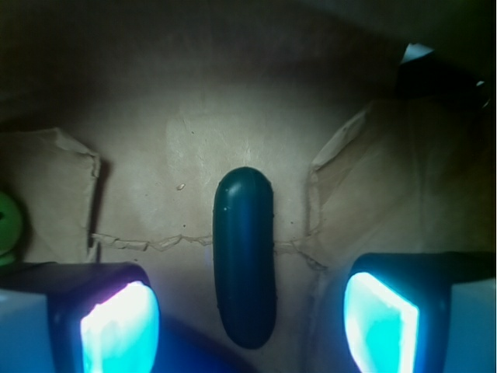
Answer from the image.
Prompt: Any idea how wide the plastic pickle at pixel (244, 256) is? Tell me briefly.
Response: Width-wise, the plastic pickle at pixel (244, 256) comes in at 0.025 metres.

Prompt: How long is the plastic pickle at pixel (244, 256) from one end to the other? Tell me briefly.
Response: Measured end to end, the plastic pickle at pixel (244, 256) is approximately 0.073 metres.

